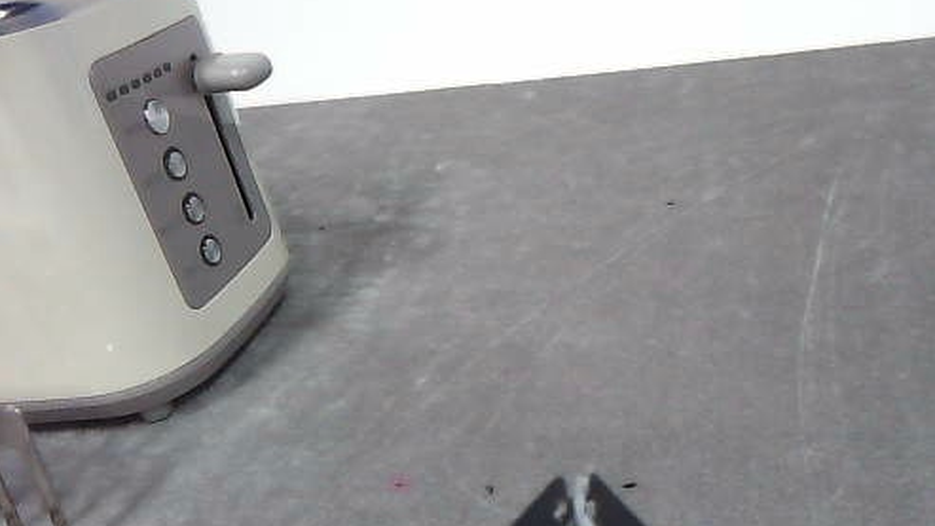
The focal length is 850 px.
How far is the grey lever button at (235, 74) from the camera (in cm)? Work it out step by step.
True span ~ 3.1 cm
Opposite edges: (194, 74), (268, 74)
Apparent span = 268 - 194 = 74 px
Depth = focal length * true span / apparent span = 850 * 3.1 / 74 = 35.6 cm
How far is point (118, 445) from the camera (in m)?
0.378
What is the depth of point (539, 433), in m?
0.345
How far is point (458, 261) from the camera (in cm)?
48.7
